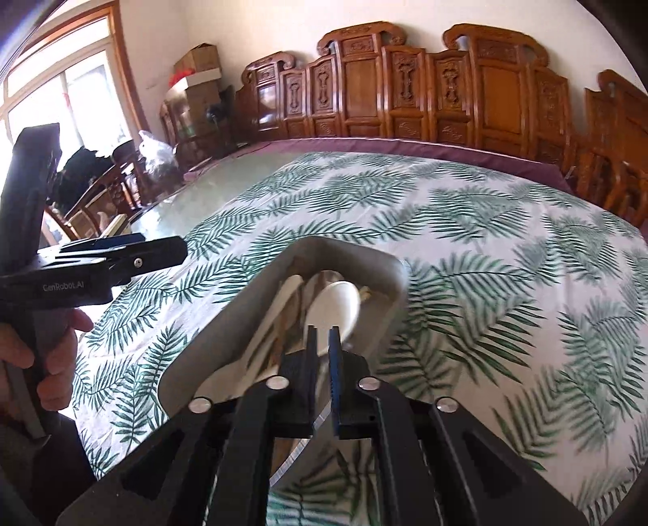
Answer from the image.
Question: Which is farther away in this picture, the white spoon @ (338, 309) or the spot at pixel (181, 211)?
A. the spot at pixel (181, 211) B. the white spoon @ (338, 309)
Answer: A

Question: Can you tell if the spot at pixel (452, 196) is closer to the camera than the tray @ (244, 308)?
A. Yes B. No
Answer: B

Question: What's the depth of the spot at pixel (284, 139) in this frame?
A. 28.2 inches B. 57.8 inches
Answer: B

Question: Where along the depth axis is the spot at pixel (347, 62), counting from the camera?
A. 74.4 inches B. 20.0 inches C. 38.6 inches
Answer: C

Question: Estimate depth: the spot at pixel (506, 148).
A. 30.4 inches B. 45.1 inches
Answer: A

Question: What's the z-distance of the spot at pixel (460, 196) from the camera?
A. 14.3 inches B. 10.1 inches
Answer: A

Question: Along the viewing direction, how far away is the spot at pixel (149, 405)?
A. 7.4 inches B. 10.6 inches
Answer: A

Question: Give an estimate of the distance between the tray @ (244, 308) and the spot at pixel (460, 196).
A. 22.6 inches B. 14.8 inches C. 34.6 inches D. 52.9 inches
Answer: B

